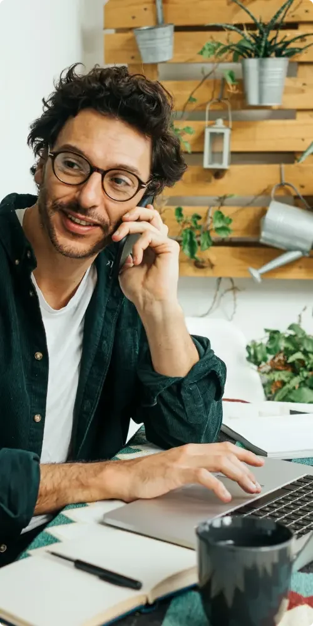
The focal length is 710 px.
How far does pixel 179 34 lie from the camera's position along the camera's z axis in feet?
9.24

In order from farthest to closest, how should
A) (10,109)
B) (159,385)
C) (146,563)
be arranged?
(10,109), (159,385), (146,563)

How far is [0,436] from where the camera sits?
1.25 metres

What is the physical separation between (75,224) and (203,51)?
1.62 metres

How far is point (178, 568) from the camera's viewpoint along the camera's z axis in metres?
0.64

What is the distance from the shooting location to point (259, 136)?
2.79 meters

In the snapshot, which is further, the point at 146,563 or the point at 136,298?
the point at 136,298

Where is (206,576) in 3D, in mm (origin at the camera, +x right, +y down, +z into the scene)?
(37, 195, 526)

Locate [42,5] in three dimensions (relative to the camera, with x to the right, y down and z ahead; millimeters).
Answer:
(-377, -1014, 2352)

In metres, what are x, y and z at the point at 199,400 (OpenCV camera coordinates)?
(0.08, 0.16, 1.28)

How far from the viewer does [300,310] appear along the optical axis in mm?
2916

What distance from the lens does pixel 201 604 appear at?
0.60 meters

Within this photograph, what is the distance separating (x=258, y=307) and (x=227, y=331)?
1.38 feet

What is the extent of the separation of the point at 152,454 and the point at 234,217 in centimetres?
201

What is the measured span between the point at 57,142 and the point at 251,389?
1450 millimetres

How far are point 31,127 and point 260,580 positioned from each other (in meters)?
1.32

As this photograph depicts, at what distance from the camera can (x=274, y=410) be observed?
140cm

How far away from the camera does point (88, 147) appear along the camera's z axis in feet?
4.36

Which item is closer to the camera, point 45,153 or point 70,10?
point 45,153

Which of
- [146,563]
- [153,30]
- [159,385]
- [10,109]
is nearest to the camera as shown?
[146,563]

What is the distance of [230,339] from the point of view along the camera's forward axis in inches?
101

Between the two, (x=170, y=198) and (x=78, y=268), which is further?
(x=170, y=198)

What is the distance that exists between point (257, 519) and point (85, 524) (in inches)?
11.2
